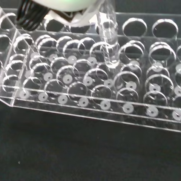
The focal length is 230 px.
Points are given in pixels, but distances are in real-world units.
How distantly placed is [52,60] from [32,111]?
6.4 centimetres

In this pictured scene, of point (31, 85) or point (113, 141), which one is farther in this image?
point (31, 85)

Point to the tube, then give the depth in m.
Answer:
(109, 39), 0.209 m

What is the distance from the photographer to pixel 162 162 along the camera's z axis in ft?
0.708

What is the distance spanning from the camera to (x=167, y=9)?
0.905 ft

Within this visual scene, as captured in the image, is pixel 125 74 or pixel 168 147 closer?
pixel 168 147

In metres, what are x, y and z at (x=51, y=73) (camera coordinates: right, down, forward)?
(-0.045, -0.020, 0.266)

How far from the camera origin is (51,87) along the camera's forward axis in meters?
0.260

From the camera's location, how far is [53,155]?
9.23 inches

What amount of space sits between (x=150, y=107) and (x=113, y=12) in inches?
4.05

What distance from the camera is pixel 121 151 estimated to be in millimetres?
225

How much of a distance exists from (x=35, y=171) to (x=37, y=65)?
11.8 cm

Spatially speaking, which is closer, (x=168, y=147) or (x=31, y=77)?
(x=168, y=147)

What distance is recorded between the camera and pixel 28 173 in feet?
0.761

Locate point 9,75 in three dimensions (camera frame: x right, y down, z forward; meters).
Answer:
(-0.087, -0.016, 0.244)

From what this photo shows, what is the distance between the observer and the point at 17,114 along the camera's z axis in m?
0.258

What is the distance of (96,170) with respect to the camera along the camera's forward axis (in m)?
0.222

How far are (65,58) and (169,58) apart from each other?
11.5 cm
